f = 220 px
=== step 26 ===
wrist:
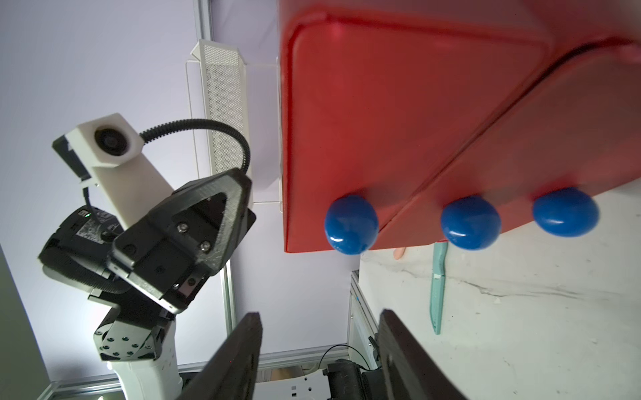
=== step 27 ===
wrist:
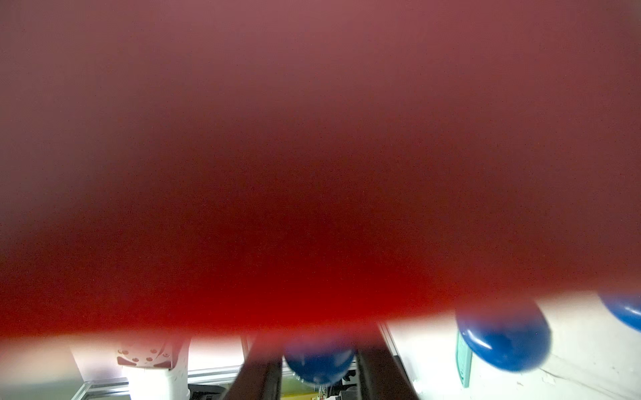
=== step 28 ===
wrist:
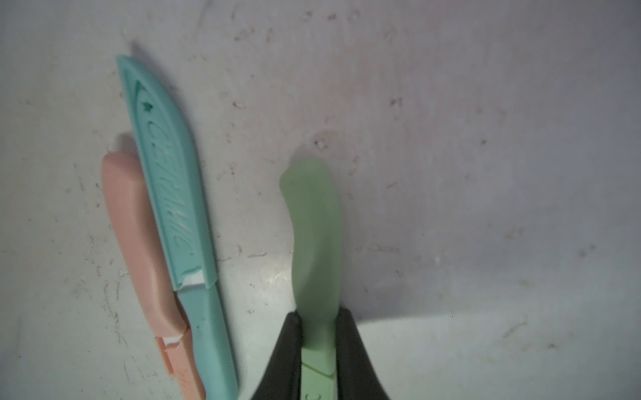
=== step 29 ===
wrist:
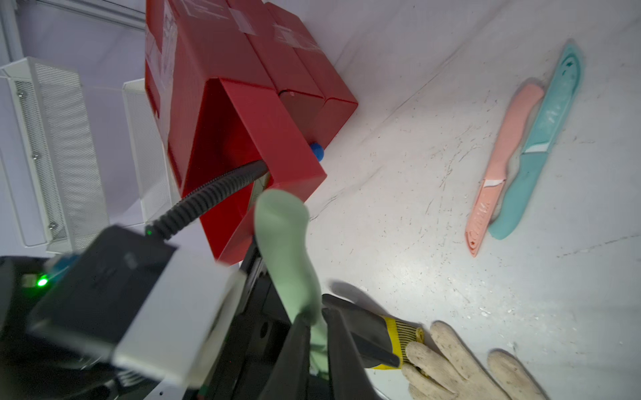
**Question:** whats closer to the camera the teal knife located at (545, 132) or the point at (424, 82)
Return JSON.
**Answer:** {"result": "teal knife located at (545, 132)"}

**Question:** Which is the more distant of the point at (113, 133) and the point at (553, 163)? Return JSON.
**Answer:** {"result": "point at (113, 133)"}

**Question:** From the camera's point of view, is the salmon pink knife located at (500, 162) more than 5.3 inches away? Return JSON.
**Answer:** {"result": true}

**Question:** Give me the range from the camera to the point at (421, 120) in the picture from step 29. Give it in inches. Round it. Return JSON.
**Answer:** {"result_in": 11}

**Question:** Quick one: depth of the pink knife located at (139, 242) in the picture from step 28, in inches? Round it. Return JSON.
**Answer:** {"result_in": 4}

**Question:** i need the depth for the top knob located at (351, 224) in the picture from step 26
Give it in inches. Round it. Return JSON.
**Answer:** {"result_in": 5}

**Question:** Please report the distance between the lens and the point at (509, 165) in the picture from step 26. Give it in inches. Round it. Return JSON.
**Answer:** {"result_in": 4}

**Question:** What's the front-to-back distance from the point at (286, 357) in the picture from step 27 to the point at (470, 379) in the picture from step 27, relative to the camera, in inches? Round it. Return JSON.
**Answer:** {"result_in": 7}

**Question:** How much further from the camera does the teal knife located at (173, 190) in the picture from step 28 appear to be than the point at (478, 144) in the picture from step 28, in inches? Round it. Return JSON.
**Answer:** {"result_in": 1}

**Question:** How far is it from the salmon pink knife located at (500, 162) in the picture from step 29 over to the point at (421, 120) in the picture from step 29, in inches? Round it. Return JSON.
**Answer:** {"result_in": 4}

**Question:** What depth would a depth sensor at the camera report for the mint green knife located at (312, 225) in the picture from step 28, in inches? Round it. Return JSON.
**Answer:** {"result_in": 3}

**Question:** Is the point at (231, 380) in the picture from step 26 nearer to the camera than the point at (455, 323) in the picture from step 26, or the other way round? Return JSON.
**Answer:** {"result": "point at (231, 380) in the picture from step 26"}

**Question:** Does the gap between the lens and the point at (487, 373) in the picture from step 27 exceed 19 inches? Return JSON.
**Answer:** {"result": false}

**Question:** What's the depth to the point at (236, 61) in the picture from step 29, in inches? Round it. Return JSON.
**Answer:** {"result_in": 9}

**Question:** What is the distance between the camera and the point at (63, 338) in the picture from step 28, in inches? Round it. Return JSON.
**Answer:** {"result_in": 6}

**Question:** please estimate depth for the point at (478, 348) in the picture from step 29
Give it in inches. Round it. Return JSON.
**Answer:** {"result_in": 11}

